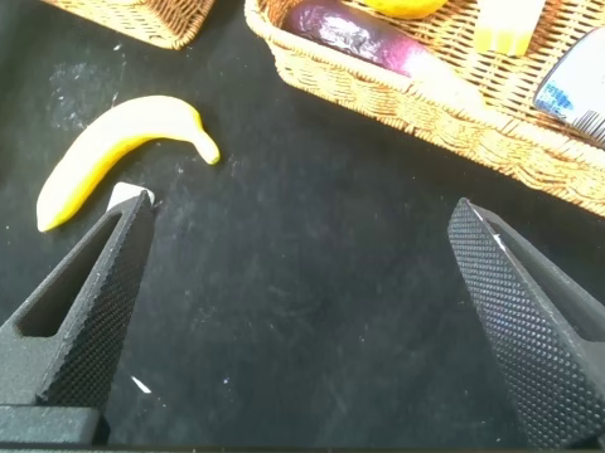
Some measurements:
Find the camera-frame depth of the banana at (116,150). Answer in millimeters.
348 millimeters
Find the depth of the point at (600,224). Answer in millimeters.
255 millimeters
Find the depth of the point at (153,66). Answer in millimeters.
381 millimeters
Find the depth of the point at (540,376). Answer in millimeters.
82 millimeters
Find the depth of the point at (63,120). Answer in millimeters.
401 millimeters
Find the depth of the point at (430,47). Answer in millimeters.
301 millimeters
